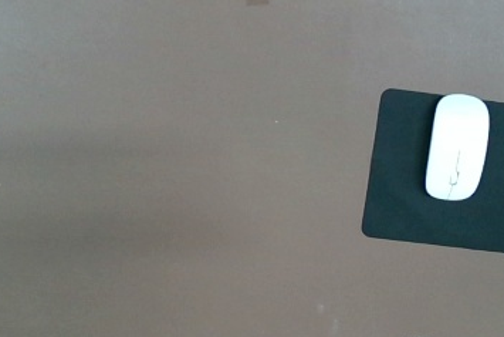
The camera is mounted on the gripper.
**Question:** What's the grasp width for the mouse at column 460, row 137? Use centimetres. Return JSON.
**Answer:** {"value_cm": 5.8}

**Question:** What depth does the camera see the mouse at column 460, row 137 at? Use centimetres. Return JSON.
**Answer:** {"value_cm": 57.2}

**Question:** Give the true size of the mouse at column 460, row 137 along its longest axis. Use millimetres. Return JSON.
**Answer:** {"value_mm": 113}

